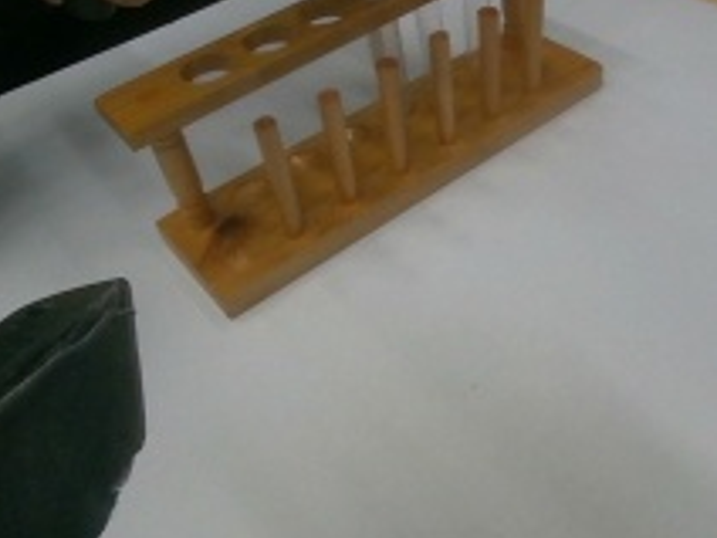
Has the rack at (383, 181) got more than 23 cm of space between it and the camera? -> Yes
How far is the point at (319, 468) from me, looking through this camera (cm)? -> 26.8
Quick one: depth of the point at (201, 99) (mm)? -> 294
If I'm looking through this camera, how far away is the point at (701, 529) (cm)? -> 22.8
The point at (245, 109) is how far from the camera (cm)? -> 43.6
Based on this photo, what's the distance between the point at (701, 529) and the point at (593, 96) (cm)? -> 24.6
